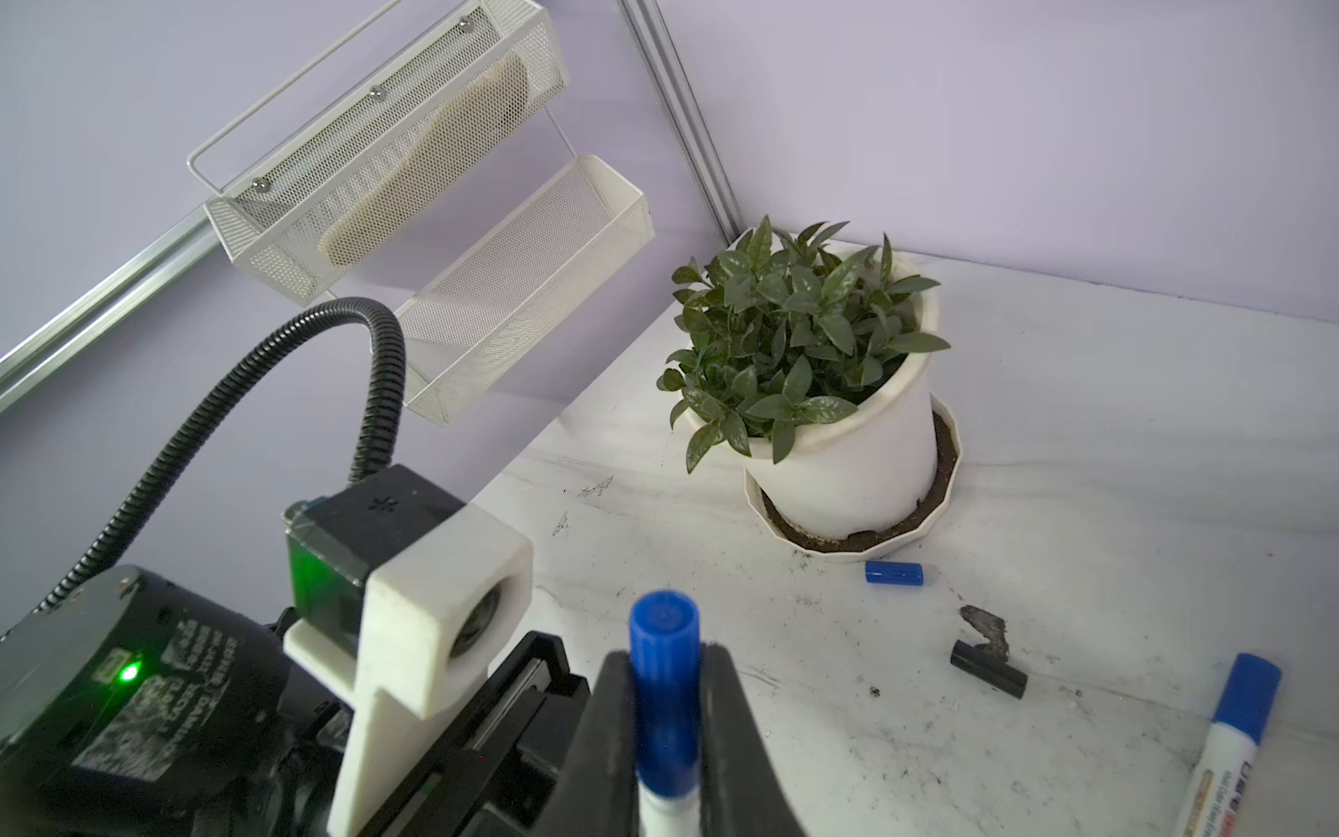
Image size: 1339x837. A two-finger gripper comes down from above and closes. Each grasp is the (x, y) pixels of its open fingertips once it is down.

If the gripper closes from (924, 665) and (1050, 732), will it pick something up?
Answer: No

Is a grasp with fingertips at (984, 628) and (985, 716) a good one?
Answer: Yes

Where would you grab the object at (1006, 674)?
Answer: [[977, 703], [998, 641]]

